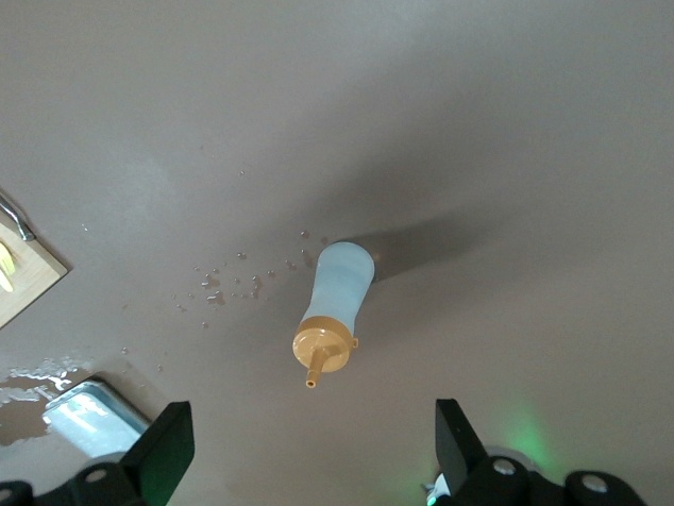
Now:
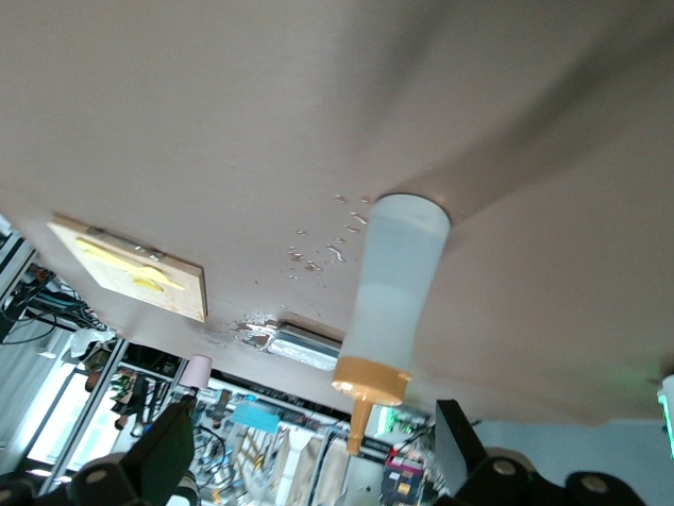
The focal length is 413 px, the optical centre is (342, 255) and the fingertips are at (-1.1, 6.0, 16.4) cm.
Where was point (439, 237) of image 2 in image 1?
[366, 282]
